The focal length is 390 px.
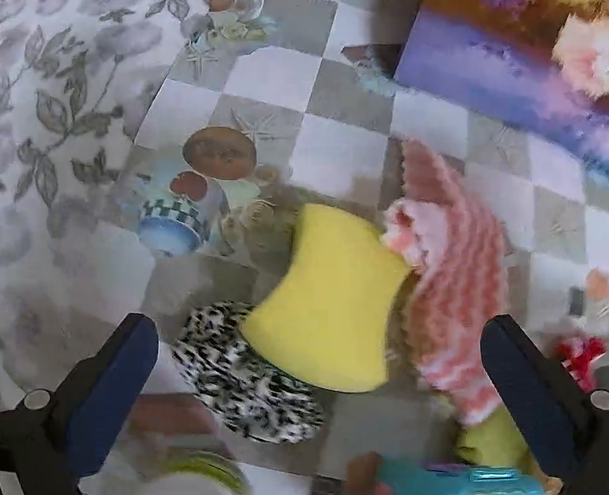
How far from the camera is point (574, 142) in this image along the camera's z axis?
11.50 inches

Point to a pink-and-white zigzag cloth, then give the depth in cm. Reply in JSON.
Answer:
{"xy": [451, 279], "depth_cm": 23.5}

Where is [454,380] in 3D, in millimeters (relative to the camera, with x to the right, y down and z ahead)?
(86, 79, 203)

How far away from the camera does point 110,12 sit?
0.954ft

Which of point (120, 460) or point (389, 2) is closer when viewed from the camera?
point (120, 460)

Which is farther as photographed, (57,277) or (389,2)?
(389,2)

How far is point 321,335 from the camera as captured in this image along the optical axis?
185 mm

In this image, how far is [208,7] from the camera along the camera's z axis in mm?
302

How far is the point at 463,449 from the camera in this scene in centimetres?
21.1

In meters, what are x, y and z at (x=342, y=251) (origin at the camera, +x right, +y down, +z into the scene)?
(0.021, 0.003, 0.213)

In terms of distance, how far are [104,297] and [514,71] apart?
0.349m

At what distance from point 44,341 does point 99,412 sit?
7.47 inches

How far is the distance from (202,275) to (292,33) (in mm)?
222

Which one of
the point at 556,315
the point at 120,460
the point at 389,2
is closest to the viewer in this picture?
the point at 120,460

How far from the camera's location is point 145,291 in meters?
0.232

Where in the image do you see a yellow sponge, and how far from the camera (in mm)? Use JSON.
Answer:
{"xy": [331, 304], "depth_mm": 195}

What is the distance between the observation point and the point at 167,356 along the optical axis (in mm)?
223

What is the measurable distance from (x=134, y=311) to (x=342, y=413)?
0.475 feet

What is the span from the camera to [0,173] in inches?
9.36
